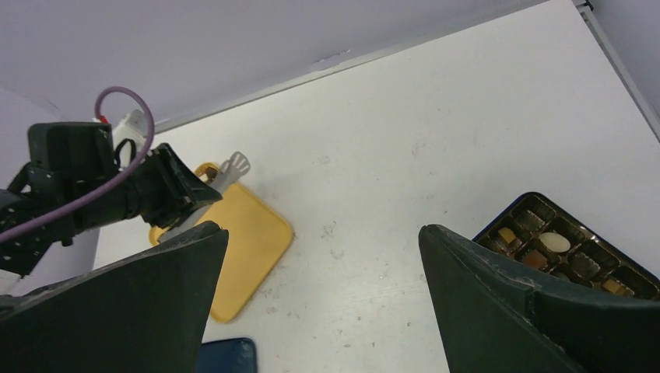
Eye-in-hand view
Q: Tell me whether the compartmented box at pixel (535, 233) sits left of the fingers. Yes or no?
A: No.
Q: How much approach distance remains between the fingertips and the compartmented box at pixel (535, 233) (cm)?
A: 16.7 centimetres.
